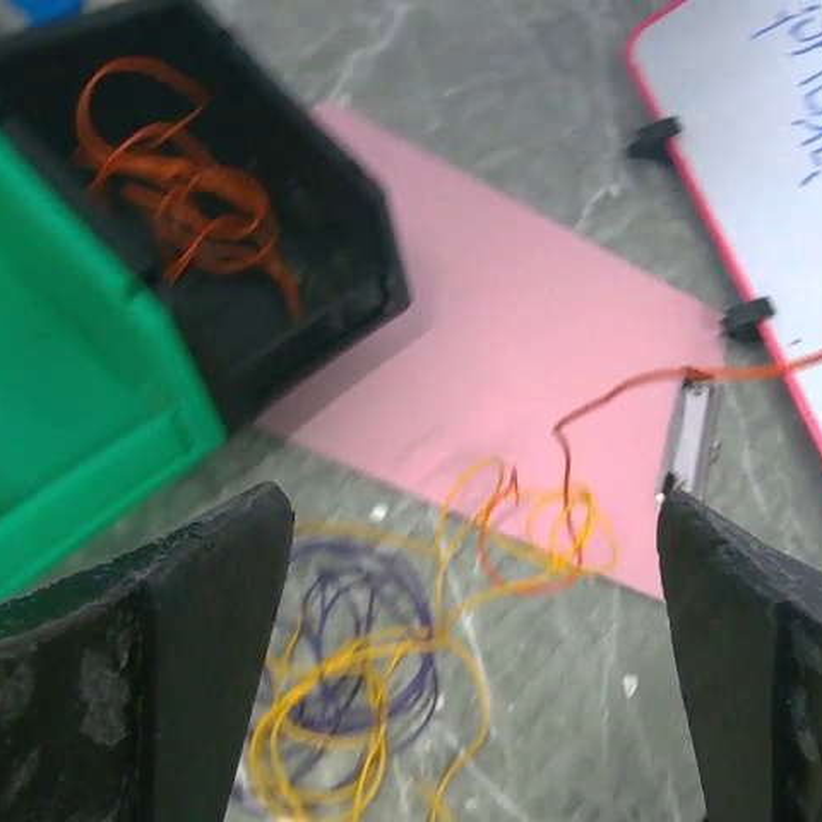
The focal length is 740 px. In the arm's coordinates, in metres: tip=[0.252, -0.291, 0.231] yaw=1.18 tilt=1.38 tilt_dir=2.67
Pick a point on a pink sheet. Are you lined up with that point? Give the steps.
Pink sheet: at (536, 321)
Where the gripper would land, going straight down: (297, 661)
Gap right in the image ≈ 0.115 m
Gap up in the image ≈ 0.209 m
Image right, in the arm's axes = (cos(yaw), sin(yaw)) = (cos(1.18), sin(1.18)) = (0.381, 0.925)
Image up, in the arm's axes = (-sin(yaw), cos(yaw)) = (-0.925, 0.381)
Move = gap right · image right + gap up · image up = 0.115 · (0.381, 0.925) + 0.209 · (-0.925, 0.381) = (-0.150, 0.186) m
New position = tip + move = (0.252, -0.291) + (-0.150, 0.186) = (0.102, -0.105) m
Length of the move = √((-0.150)² + 0.186²) = 0.239 m
Lined up (within 0.02 m)? 0.239 ≥ 0.02, so no
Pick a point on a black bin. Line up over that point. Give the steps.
Black bin: at (21, 72)
Where the gripper would land, going straight down: (297, 661)
Gap right in the image ≈ -0.158 m
Gap up in the image ≈ 0.215 m
Image right, in the arm's axes = (cos(yaw), sin(yaw)) = (cos(1.18), sin(1.18)) = (0.381, 0.925)
Image up, in the arm's axes = (-sin(yaw), cos(yaw)) = (-0.925, 0.381)
Move = gap right · image right + gap up · image up = -0.158 · (0.381, 0.925) + 0.215 · (-0.925, 0.381) = (-0.259, -0.064) m
New position = tip + move = (0.252, -0.291) + (-0.259, -0.064) = (-0.007, -0.355) m
Length of the move = √((-0.259)² + (-0.064)²) = 0.267 m
Already lined up (within 0.02 m)? 0.267 ≥ 0.02, so no
